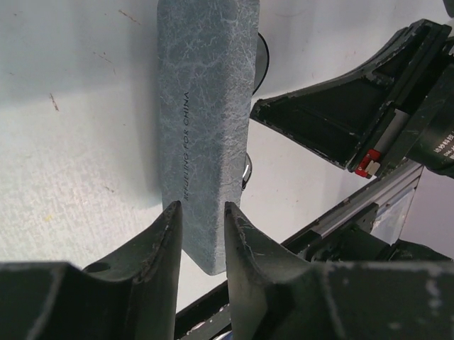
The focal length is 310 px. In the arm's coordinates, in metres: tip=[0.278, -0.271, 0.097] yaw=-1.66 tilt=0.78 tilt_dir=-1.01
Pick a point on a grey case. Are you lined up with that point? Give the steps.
Grey case: pixel (207, 28)
Spot straight below the gripper: (125, 154)
Error right in the picture ~ 0.019 m
Error up in the picture ~ 0.079 m
Picture right, in the arm's axes = (cos(yaw), sin(yaw)) = (cos(-1.66), sin(-1.66)) = (-0.089, -0.996)
Picture up, in the arm's axes = (-sin(yaw), cos(yaw)) = (0.996, -0.089)
Move = error right * picture right + error up * picture up = 0.019 * (-0.089, -0.996) + 0.079 * (0.996, -0.089) = (0.077, -0.026) m
Goal = tip + move = (0.278, -0.271) + (0.077, -0.026) = (0.355, -0.297) m
Length of the move = sqrt(0.077**2 + (-0.026)**2) = 0.081 m
Lined up (within 0.02 m)? 0.081 >= 0.02, so no
